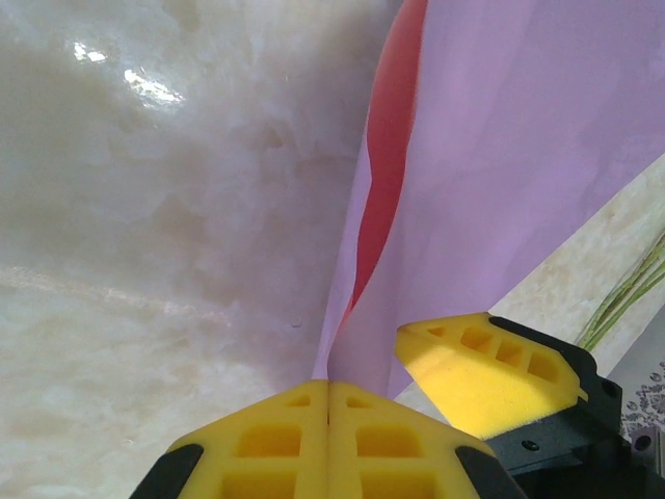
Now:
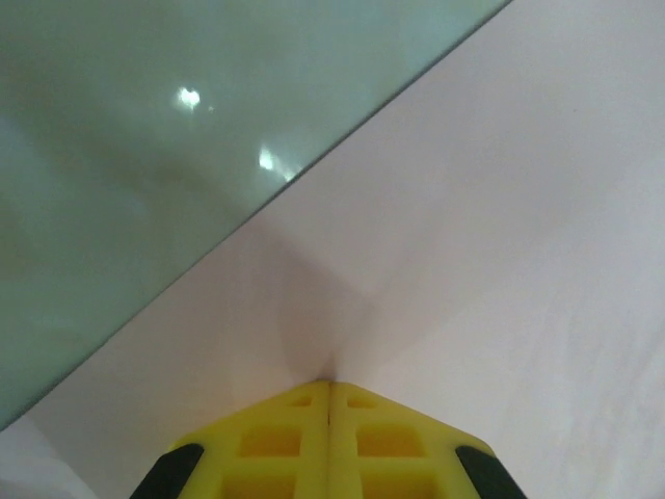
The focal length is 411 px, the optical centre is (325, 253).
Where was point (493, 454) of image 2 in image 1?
on the gripper
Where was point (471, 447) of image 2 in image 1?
on the gripper
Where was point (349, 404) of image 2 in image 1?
on the gripper
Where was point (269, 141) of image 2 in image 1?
out of view
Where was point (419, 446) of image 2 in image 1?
on the gripper
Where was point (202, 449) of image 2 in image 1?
on the gripper
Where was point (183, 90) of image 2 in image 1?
out of view
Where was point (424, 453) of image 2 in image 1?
on the gripper
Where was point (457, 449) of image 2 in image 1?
on the gripper
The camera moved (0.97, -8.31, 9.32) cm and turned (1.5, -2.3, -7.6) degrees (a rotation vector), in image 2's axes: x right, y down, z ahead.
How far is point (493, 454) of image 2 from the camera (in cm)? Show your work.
In image 1: it moves with the camera, so can't triangulate
Depth by eye: about 6.2 cm
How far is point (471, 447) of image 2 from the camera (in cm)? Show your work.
In image 1: it moves with the camera, so can't triangulate
Depth by eye: about 6.3 cm
